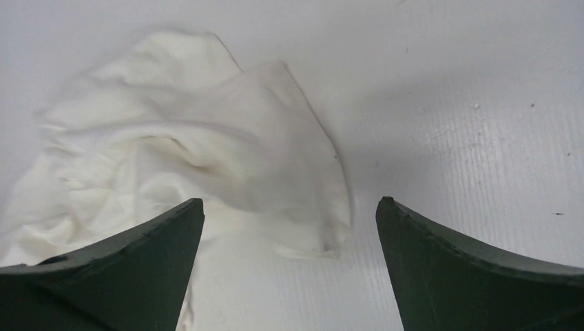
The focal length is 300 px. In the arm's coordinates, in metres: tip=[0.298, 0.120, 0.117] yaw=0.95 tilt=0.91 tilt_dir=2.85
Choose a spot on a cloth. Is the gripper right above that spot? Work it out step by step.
Cloth: pixel (171, 127)
Spot straight below the gripper: (337, 184)
Gap right in the image: about -0.167 m
Gap up in the image: about 0.051 m
Image right, in the arm's axes = (cos(yaw), sin(yaw)) = (cos(0.95), sin(0.95)) = (0.582, 0.813)
Image up, in the arm's axes = (-sin(yaw), cos(yaw)) = (-0.813, 0.582)
Move = gap right * image right + gap up * image up = -0.167 * (0.582, 0.813) + 0.051 * (-0.813, 0.582) = (-0.139, -0.106) m
Target = tip + move = (0.298, 0.120) + (-0.139, -0.106) = (0.159, 0.014) m
Distance to move = sqrt((-0.139)^2 + (-0.106)^2) = 0.175 m
Lined up (within 0.02 m)? 0.175 >= 0.02, so no
